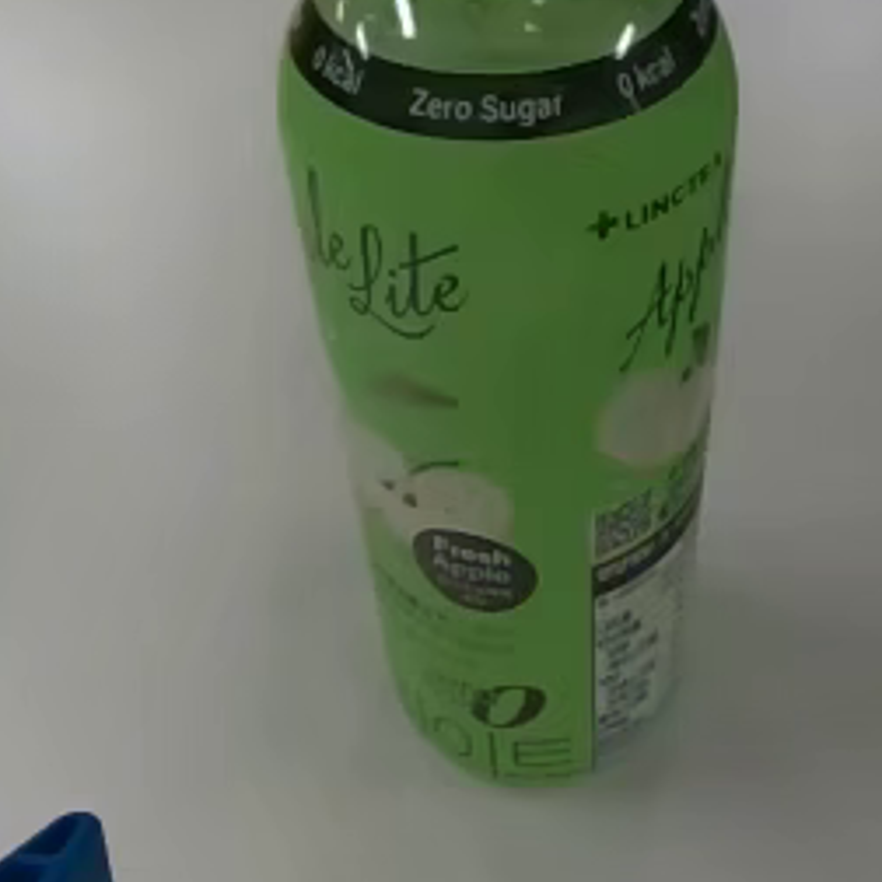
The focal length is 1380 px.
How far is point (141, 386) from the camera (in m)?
0.361
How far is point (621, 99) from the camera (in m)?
0.167
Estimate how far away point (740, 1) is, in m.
0.487
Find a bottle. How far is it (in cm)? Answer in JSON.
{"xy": [505, 145], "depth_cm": 16.5}
